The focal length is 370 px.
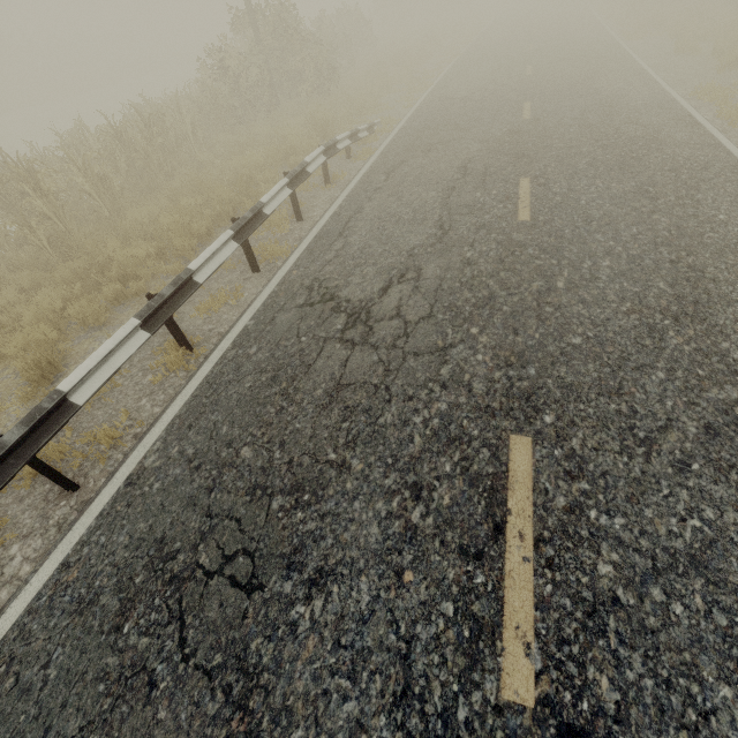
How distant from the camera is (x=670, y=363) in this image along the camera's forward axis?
11.5 ft

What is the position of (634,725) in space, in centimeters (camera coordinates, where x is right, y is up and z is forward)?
(137, -184, 191)

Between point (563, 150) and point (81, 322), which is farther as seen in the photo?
point (563, 150)

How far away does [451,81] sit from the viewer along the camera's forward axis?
1489 cm

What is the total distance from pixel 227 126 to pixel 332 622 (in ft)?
56.4

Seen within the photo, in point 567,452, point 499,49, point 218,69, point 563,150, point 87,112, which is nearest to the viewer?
point 567,452

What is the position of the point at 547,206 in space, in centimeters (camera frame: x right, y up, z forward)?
(291, 264, 602)

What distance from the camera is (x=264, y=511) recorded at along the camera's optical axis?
305cm

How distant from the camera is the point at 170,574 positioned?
9.27ft

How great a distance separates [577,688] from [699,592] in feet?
3.24

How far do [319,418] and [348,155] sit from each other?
9.18 metres

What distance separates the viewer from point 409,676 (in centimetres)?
217

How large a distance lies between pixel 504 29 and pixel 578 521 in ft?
108

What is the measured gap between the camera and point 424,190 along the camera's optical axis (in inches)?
287

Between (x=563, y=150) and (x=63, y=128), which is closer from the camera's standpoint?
(x=563, y=150)

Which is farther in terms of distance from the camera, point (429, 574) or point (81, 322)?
point (81, 322)

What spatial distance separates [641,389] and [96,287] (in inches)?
340

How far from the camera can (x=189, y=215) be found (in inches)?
305

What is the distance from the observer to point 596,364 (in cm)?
360

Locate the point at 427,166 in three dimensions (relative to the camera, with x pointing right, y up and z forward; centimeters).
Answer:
(130, 452, 825)

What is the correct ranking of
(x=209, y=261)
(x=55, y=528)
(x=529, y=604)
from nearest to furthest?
(x=529, y=604) → (x=55, y=528) → (x=209, y=261)

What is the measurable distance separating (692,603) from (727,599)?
205 millimetres

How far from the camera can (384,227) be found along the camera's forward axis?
21.1 feet
